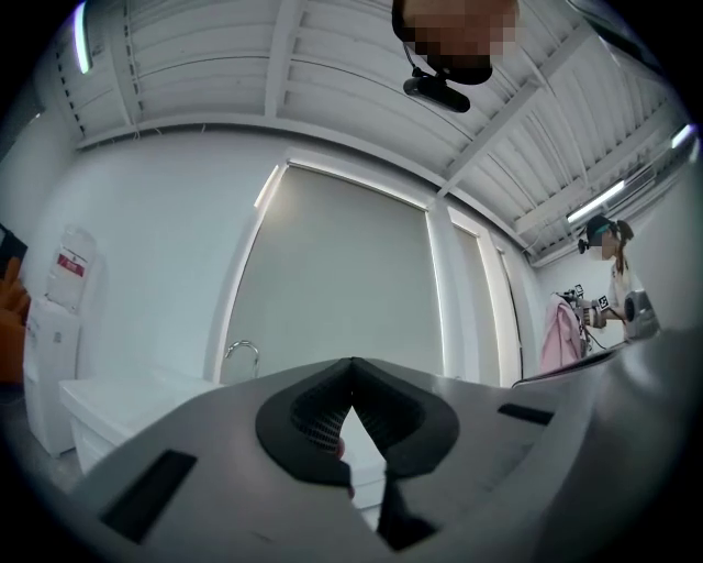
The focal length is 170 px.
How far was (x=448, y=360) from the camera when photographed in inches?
43.76

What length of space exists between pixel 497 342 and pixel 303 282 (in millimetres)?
2114

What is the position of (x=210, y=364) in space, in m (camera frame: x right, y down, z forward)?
(-0.650, 0.399, 0.582)

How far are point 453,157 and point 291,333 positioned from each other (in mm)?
2250

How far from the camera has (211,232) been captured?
0.72 metres

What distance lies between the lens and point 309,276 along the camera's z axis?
1.02 meters

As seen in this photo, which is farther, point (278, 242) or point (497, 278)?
point (497, 278)

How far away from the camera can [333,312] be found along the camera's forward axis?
994 mm

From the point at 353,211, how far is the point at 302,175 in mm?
586

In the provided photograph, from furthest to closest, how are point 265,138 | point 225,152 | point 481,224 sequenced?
point 481,224, point 265,138, point 225,152

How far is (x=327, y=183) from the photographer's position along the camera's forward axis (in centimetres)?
139.1

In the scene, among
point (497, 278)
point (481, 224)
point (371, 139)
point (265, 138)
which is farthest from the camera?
point (481, 224)

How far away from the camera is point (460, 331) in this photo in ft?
3.63

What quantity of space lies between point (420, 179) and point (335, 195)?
1069 mm

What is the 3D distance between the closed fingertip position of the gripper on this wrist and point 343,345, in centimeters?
90.1

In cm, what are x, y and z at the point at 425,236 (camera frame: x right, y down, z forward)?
(77.4, -43.1, 157.7)

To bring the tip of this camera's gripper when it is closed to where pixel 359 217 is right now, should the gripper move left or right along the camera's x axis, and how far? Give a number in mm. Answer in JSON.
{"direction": "right", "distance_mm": 75}

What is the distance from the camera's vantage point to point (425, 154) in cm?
142.1

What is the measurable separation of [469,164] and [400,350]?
6.193 ft

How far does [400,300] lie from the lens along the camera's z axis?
1189 millimetres

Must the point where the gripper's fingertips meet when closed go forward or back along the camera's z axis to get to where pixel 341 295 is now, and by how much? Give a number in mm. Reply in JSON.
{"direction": "forward", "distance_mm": 942}

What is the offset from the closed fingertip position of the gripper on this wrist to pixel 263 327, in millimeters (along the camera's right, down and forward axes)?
(-487, 212, 722)

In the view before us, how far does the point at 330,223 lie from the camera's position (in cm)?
122.8

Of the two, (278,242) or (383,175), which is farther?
(383,175)

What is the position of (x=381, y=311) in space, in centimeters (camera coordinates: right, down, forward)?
(21.7, 22.4, 110.6)

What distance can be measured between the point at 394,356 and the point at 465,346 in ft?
1.88
